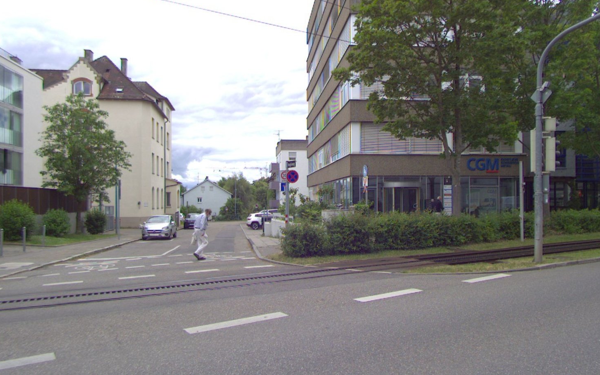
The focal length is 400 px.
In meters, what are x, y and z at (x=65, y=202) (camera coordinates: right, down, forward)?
(-15.11, 0.93, 25.23)

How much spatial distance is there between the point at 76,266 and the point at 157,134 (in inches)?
1398

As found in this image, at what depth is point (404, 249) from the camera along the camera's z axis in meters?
13.1

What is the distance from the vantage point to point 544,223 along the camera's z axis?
19.8 meters

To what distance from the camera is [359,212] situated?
12524mm

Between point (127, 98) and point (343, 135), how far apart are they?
2313 cm

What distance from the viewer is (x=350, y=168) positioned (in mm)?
25698

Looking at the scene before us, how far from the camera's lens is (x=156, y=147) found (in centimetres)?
4364

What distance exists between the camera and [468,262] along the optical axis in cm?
1020

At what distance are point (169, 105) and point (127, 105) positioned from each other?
1272 centimetres

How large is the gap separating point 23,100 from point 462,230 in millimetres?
30801

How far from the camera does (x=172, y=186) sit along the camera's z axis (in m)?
48.1

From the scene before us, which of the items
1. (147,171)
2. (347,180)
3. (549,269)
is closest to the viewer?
(549,269)

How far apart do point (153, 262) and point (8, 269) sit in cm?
352

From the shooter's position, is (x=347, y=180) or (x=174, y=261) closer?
(x=174, y=261)

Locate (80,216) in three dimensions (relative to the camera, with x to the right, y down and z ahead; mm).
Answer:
(-15270, 1918, 27366)

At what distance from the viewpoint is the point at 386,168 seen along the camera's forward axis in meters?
26.0

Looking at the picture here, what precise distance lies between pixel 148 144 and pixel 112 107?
4.63 m

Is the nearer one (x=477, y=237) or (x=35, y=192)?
(x=477, y=237)

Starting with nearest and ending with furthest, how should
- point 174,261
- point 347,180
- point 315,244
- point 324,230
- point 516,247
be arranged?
point 174,261 < point 315,244 < point 324,230 < point 516,247 < point 347,180

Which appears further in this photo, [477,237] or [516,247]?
[477,237]

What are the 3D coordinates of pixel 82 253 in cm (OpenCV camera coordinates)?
(-808, 236, 1453)

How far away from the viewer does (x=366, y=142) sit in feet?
85.2
